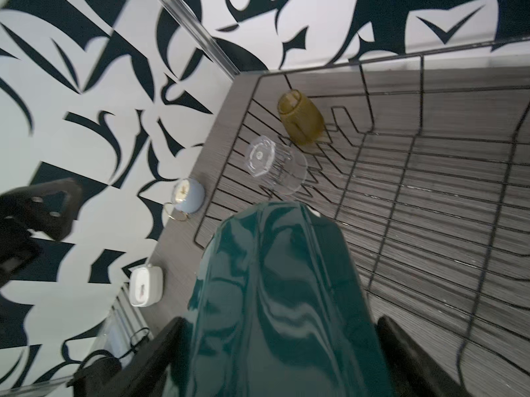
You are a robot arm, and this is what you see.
Input: Which way should the wrist camera pan, left or right, to bring the dish rack at (x=459, y=179) to the middle of the image?
Output: right
Input: If a grasp were aimed at the exact centre of this view, on which side of the dish rack at (x=459, y=179) would the gripper close, right or left?
Output: left
